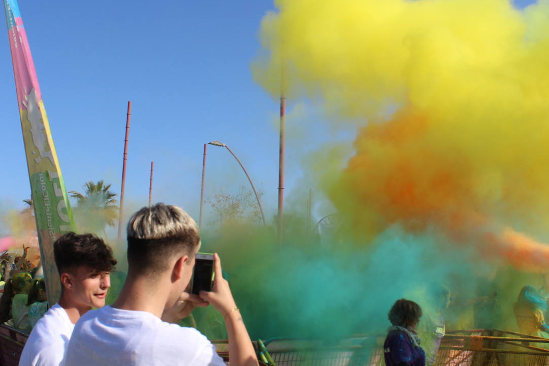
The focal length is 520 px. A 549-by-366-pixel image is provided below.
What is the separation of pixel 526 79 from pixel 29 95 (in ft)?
25.7

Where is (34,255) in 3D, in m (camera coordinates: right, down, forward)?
(-6.17, 1.88, 13.32)

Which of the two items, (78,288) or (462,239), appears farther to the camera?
(462,239)

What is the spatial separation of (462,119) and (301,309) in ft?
14.3

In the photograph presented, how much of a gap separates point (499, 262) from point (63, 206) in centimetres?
718

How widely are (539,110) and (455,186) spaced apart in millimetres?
1872

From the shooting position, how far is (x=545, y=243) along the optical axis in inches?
336

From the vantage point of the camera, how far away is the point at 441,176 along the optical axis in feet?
29.6

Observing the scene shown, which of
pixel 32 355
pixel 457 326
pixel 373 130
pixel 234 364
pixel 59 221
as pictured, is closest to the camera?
pixel 234 364

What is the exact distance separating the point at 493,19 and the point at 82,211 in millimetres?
12335

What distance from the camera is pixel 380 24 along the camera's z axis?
10.1 m

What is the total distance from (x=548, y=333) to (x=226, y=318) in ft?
19.7

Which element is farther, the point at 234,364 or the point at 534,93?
the point at 534,93

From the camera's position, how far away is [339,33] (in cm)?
1024

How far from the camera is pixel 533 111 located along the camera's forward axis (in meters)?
8.68

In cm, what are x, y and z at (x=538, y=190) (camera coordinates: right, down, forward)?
(443, 12, 857)

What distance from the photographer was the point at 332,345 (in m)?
5.63

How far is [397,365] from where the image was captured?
3.94m

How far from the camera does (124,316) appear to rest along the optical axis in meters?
1.53

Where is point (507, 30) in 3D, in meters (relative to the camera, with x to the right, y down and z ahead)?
(4.25, -2.77, 9.37)

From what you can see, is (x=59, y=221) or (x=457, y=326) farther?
(x=457, y=326)

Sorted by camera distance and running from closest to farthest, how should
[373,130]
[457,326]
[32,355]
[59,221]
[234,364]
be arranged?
1. [234,364]
2. [32,355]
3. [59,221]
4. [457,326]
5. [373,130]

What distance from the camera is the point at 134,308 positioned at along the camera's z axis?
1.56 m
